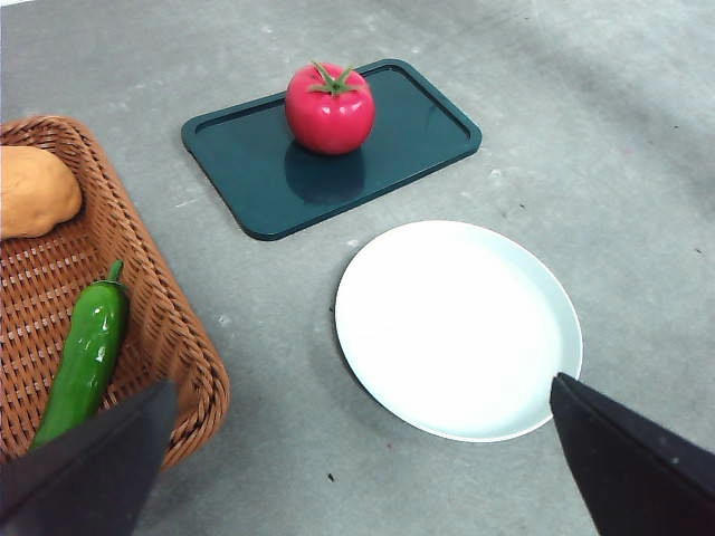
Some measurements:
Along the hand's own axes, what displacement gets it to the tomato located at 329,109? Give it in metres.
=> 0.033 to the left, 0.046 up, 0.351 forward
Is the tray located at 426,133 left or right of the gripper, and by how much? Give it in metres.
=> 0.061 to the right
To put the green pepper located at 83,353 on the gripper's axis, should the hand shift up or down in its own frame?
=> down
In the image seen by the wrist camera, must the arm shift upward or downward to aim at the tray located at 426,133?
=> up
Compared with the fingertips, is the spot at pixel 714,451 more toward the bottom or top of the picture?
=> bottom
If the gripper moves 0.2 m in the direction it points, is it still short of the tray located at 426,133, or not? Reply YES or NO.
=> YES
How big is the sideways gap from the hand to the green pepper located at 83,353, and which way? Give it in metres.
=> 0.172 to the left
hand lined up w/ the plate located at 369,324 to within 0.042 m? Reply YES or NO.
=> NO
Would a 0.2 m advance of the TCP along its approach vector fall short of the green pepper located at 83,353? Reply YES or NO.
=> NO
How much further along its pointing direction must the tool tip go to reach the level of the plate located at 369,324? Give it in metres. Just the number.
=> 0.237
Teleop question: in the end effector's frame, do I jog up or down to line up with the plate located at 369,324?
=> down
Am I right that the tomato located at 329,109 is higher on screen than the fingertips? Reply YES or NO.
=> YES
